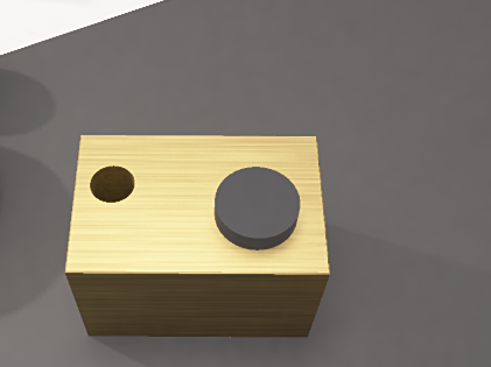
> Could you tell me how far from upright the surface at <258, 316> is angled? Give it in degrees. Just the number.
0
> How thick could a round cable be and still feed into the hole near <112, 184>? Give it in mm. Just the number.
16
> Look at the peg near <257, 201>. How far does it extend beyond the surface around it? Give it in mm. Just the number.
8
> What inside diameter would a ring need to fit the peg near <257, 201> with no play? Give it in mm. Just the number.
29
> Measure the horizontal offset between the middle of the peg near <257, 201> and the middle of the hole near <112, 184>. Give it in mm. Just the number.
53
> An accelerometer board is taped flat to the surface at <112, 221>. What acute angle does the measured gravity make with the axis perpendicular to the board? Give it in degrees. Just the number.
0
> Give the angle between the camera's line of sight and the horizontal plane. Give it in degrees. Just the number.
55
